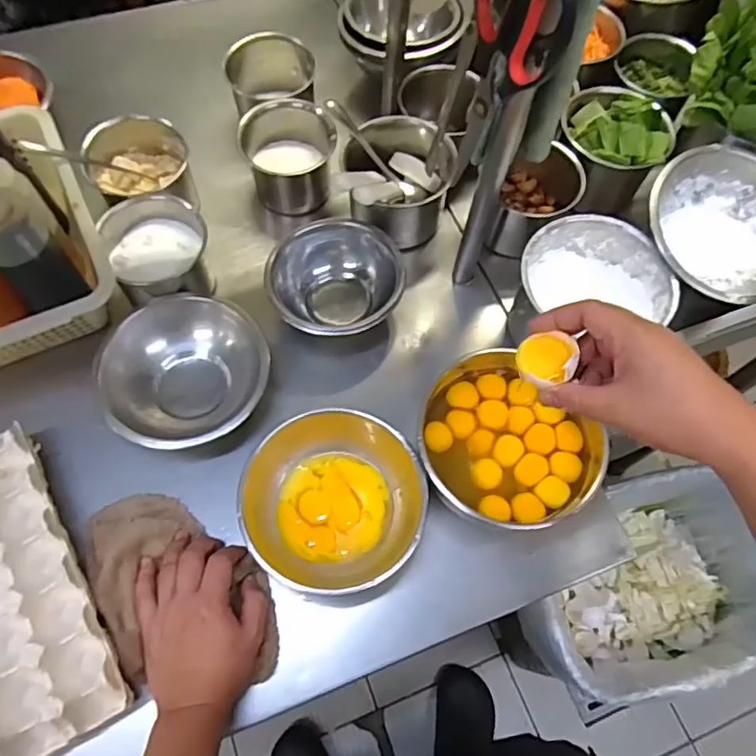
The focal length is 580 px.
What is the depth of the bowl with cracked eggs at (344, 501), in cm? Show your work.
Edge pixels: (238, 501), (428, 501)
Actual size: about 18.2 cm
Size in pixels = 428 - 238 = 190 px
Distance = focal length * actual size / size in pixels = 580 * 18.2 / 190 = 55.6 cm
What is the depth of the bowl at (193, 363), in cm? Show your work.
Edge pixels: (95, 372), (270, 372)
Actual size: about 18.6 cm
Size in pixels = 270 - 95 = 175 px
Distance = focal length * actual size / size in pixels = 580 * 18.6 / 175 = 61.6 cm
